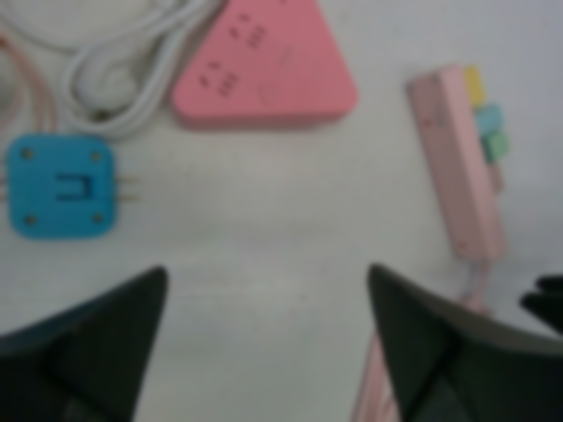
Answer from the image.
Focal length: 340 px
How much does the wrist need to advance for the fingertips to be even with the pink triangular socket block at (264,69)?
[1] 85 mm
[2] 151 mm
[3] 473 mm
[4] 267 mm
2
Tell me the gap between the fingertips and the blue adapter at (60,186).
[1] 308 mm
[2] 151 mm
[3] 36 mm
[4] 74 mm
2
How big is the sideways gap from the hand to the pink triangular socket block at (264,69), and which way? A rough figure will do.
7 mm to the left
